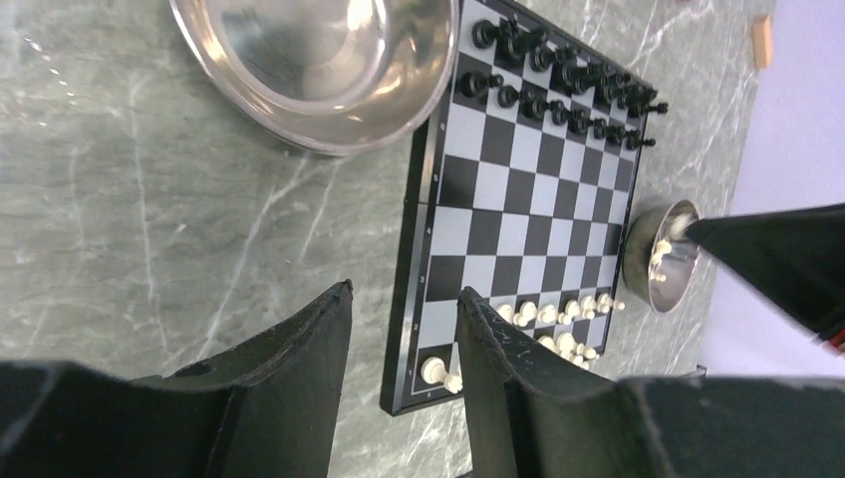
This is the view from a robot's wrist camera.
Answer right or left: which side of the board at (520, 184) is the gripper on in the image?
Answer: Left
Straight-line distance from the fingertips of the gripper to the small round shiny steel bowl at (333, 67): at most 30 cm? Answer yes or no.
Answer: Yes
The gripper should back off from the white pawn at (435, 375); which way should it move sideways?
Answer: Left
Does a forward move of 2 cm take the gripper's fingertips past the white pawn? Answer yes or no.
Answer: No
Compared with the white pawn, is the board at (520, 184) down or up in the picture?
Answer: Up
